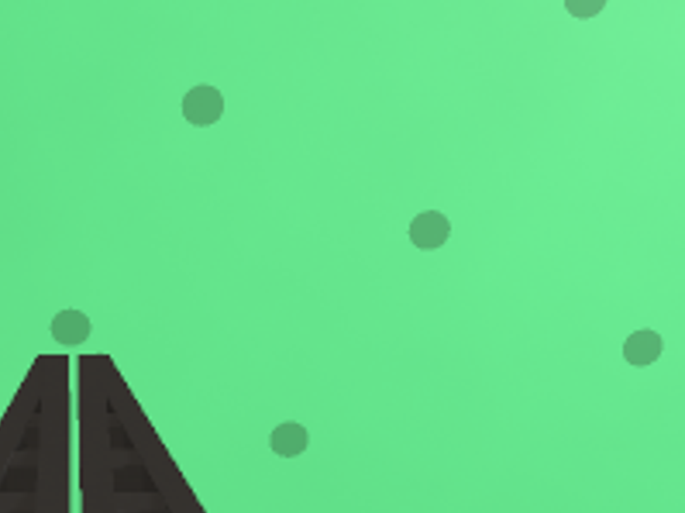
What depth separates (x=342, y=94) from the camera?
7.15 inches

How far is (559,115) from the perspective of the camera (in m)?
0.19

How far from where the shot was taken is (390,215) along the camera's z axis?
19.1 centimetres

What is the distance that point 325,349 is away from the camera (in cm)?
19.7

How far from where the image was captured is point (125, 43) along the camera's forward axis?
0.553 ft
